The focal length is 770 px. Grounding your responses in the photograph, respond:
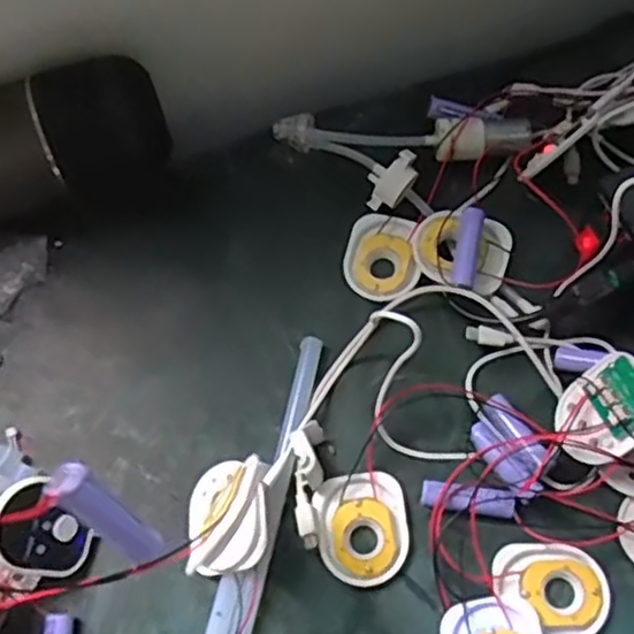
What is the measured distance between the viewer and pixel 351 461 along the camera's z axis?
0.439 metres

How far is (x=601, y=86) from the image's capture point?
515mm

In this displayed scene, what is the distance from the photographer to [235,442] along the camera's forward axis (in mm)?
446

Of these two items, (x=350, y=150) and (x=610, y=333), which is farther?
(x=350, y=150)

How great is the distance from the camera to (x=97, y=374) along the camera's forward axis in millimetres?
475

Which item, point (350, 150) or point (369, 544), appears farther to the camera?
point (350, 150)

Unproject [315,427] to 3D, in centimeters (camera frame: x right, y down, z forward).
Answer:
(-0.1, 6.2, 43.3)

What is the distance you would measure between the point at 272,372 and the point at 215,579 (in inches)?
4.76

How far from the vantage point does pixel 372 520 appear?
0.421m

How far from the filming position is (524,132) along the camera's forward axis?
1.622 ft

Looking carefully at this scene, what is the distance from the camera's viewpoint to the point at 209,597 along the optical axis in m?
0.412

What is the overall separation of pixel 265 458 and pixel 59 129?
231mm

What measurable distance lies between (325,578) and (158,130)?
0.299m

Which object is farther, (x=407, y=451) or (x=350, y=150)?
(x=350, y=150)

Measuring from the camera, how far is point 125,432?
0.456 meters

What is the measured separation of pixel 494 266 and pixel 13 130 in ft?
0.989

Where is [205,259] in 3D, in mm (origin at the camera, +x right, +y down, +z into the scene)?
(-72, -37, 497)

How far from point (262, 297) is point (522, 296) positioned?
16.1 cm

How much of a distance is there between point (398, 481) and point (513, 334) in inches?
4.21

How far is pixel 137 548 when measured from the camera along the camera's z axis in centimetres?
29.6

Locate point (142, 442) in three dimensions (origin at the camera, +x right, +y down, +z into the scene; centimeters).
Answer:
(-10.2, 7.3, 45.4)
